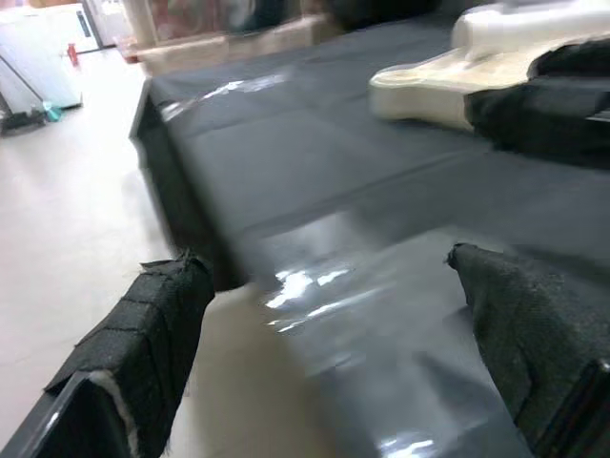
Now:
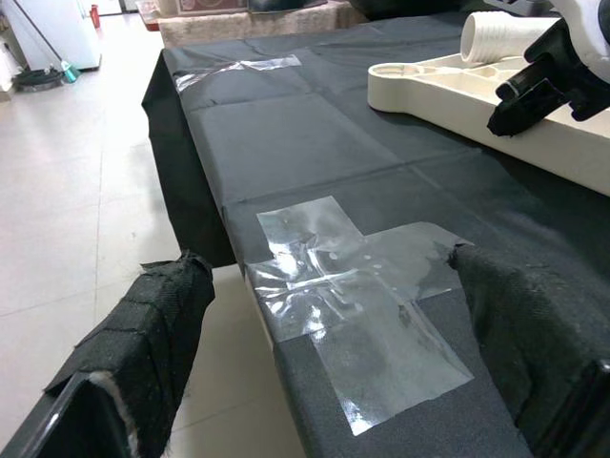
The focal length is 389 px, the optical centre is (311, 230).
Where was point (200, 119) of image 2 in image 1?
[192, 147]
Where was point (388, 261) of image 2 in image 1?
[408, 277]
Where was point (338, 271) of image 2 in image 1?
[355, 293]
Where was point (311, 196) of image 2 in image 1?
[317, 215]
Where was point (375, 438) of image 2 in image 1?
out of view
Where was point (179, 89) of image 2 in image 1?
[166, 118]
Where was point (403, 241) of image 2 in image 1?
[420, 254]
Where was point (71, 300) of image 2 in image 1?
[71, 341]
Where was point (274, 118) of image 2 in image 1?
[267, 139]
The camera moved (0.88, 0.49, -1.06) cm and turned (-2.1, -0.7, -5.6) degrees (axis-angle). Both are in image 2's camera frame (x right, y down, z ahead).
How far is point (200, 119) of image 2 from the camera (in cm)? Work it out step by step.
Same point in image 1: (192, 147)
Lens distortion: small
Corrected for the turn = (192, 147) rotated by (2.1, 0.7, 5.6) degrees = (206, 121)
Shift in x = 206 − 200 = 6 px, too small to triangulate
Depth ≈ 39.5 cm
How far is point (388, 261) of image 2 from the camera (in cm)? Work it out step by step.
Same point in image 1: (408, 277)
Lens distortion: small
Corrected for the turn = (408, 277) rotated by (2.1, 0.7, 5.6) degrees = (408, 272)
Shift in x = 408 − 388 = 20 px
Pixels from centre = 408 − 311 = 97 px
Depth = (focal length × move right − pixels from centre × move ahead) / shift = (389 × 0.88 − 97 × (-1.06)) / 20 = (342.32 − (-102.82)) / 20 = 445.14 / 20 = 22.3 cm
